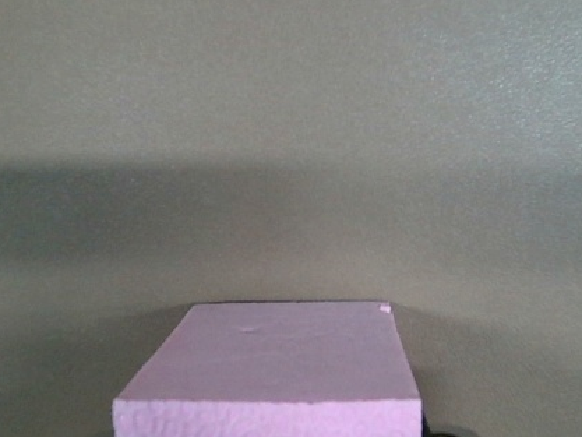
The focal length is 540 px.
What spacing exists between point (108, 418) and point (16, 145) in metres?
0.091

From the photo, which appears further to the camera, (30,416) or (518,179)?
(30,416)

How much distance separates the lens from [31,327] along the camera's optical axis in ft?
0.585

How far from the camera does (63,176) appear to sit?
17.0 cm

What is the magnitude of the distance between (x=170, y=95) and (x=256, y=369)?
0.087 meters

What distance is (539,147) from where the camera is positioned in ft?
0.503

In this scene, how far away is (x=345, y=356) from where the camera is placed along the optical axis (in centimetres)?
12.6

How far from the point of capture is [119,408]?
0.107m

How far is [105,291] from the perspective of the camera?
174mm

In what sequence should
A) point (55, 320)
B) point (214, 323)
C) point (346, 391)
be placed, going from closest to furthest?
point (346, 391) → point (214, 323) → point (55, 320)

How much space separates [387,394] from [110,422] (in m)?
0.110

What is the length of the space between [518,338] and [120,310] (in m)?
0.123

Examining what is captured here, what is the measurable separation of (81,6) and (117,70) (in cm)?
2.2

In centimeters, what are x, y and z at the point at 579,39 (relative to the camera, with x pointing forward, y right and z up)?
(14.8, 8.3, 5.2)

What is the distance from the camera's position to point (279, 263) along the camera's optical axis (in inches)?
6.56

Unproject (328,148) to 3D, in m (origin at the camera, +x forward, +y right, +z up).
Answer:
(0.160, 0.011, 0.021)

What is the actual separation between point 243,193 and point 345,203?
0.031m

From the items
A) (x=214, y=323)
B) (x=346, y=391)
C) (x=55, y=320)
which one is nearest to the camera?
(x=346, y=391)

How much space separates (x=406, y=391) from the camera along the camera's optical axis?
108 mm

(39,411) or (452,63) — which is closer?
(452,63)

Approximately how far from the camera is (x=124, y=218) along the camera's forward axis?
0.558ft

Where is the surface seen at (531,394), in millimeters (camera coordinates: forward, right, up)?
(163, 74, -54)
